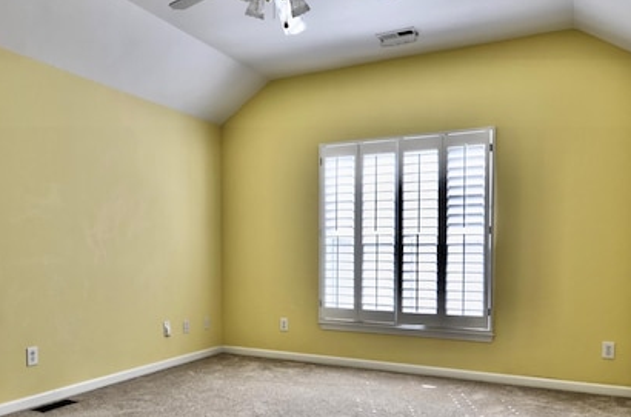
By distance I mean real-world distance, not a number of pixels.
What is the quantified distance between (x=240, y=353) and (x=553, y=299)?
3.14m

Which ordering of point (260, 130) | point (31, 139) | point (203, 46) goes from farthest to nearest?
1. point (260, 130)
2. point (203, 46)
3. point (31, 139)

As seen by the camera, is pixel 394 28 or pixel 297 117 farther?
pixel 297 117

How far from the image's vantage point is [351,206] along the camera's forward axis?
5227 mm

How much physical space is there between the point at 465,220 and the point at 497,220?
263mm

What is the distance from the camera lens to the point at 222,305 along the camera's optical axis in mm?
5898

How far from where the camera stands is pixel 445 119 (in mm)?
4915

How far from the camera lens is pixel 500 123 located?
4.71 meters

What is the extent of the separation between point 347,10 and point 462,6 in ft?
2.77

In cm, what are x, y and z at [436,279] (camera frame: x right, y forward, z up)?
(106, 476, -63)

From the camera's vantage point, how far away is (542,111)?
4.57 metres

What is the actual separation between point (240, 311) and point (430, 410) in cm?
257

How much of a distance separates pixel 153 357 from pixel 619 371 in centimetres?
395

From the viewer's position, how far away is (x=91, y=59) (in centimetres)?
421

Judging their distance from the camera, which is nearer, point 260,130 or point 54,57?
point 54,57

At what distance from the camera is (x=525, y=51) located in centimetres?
466

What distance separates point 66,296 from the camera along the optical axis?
4146mm

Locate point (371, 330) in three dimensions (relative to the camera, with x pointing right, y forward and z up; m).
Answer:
(0.53, 5.07, -1.16)

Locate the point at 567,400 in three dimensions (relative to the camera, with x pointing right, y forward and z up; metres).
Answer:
(1.89, 4.08, -1.45)

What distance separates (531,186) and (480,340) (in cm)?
137

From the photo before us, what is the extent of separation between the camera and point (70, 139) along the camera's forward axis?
4.23 metres

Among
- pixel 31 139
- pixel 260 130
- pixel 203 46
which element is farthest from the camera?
pixel 260 130

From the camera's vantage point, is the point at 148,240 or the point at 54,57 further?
the point at 148,240
